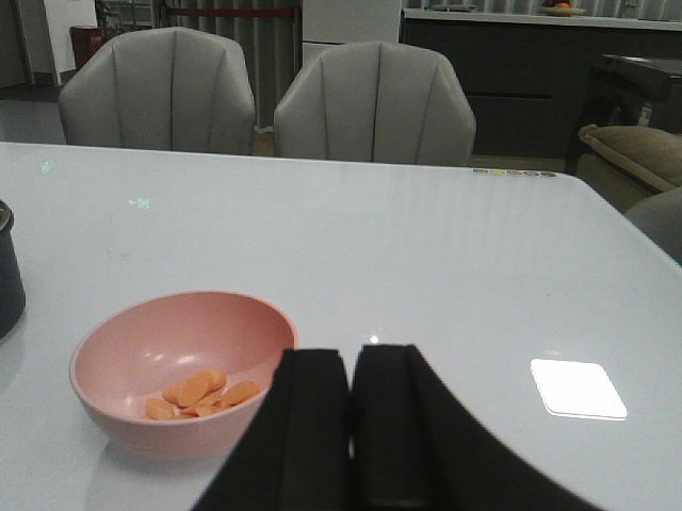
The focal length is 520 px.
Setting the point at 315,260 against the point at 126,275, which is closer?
the point at 126,275

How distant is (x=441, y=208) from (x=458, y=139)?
1.738 feet

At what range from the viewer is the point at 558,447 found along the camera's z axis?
0.343 meters

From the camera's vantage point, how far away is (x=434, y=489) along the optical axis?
0.253ft

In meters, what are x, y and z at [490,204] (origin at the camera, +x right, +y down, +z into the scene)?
(0.215, -0.054, 0.738)

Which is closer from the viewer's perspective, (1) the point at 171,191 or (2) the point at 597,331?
(2) the point at 597,331

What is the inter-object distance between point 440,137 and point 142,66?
77.6 centimetres

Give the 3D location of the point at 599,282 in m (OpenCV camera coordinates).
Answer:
(0.270, 0.041, 0.547)

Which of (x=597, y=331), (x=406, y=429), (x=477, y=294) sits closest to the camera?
(x=406, y=429)

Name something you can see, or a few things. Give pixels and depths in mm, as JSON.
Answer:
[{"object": "ham", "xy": [200, 395], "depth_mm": 353}]

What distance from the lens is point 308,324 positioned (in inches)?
17.98

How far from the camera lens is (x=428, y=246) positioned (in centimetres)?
60.9

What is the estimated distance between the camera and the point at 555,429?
358mm

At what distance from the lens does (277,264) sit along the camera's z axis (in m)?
0.554

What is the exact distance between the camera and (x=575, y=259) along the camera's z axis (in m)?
0.596

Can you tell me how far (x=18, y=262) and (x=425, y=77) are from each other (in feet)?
3.252

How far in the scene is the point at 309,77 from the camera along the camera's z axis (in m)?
1.260

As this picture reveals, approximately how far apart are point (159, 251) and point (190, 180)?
238 mm
